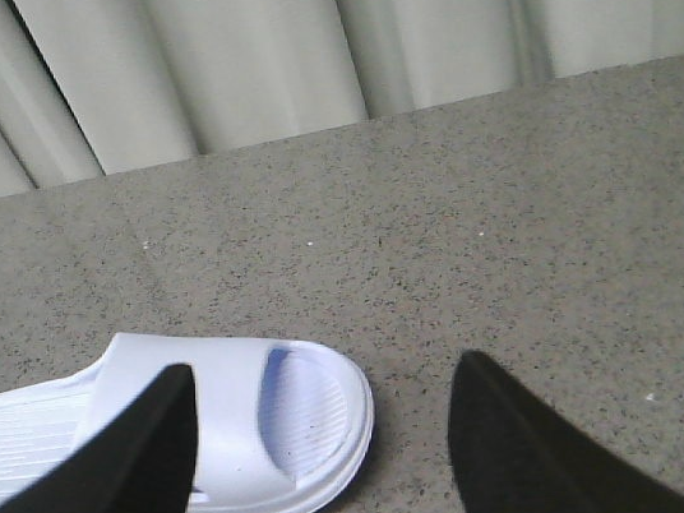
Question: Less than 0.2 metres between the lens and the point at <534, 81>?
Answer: nope

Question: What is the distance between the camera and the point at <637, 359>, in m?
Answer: 0.304 metres

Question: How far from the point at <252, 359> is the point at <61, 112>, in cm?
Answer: 39.2 centimetres

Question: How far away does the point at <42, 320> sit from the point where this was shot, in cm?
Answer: 43.8 centimetres

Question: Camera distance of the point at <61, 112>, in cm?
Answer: 57.4 centimetres

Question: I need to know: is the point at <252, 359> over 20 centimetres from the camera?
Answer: yep

